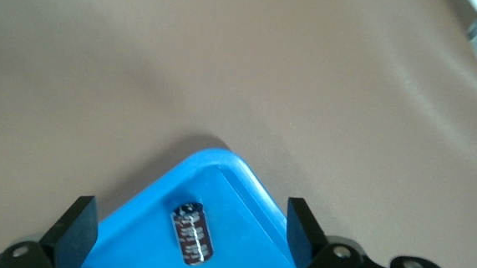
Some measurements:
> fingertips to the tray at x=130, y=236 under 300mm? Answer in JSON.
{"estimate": true}
